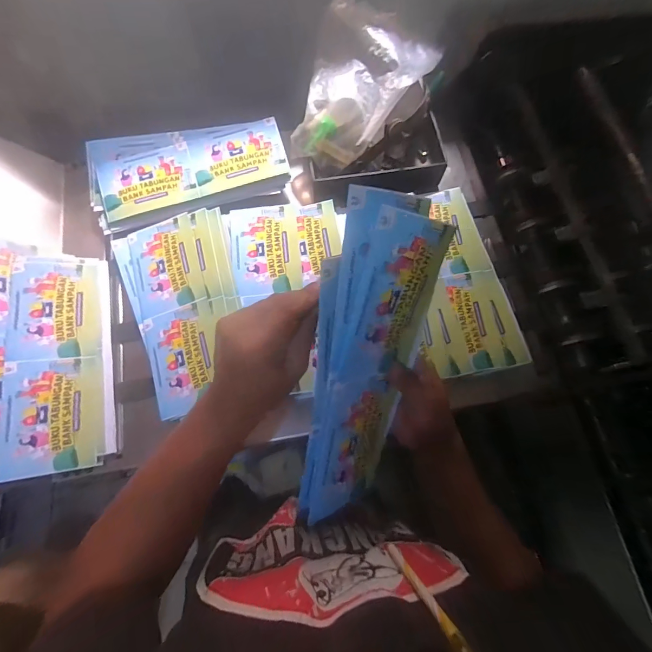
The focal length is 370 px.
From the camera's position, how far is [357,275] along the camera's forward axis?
30.5cm

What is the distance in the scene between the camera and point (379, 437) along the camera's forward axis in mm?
415

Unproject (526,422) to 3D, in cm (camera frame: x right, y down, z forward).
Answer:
(37.5, 18.1, 69.0)

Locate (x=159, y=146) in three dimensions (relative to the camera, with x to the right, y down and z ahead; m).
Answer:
(-0.282, -0.304, 0.624)

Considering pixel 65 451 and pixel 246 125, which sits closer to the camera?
pixel 65 451

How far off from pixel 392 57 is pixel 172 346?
0.56 meters

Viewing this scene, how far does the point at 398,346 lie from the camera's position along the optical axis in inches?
14.96

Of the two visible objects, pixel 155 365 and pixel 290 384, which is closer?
pixel 290 384

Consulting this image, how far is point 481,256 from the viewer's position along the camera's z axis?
600 millimetres

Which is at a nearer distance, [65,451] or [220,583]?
[220,583]

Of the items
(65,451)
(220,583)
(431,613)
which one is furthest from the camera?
(65,451)

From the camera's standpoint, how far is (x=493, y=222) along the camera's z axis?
635mm

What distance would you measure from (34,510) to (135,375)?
1.22 m

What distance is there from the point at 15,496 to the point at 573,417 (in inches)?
66.87

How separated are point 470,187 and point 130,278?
1.961ft

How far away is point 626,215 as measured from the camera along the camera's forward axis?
0.57 meters

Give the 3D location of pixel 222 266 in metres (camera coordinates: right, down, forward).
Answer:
(-0.159, -0.091, 0.565)

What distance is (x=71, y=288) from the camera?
1.867ft

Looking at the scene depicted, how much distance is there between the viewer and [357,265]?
0.30 metres

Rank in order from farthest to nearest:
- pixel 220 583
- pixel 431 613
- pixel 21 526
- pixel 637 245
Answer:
pixel 21 526, pixel 637 245, pixel 220 583, pixel 431 613

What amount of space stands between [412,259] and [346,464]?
0.22 m

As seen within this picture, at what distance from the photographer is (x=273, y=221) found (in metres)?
0.60

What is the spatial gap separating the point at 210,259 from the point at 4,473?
1.253 feet
